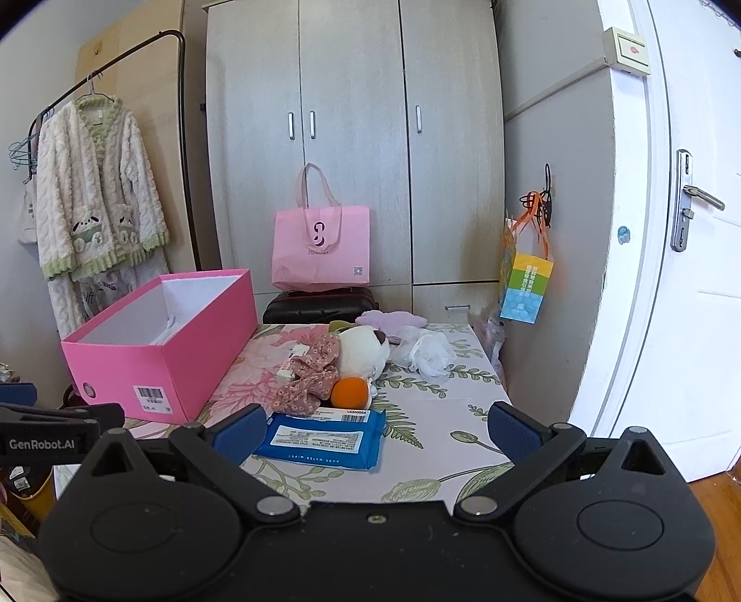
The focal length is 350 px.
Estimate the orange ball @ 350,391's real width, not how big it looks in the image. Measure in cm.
4

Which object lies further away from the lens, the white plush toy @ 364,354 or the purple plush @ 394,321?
purple plush

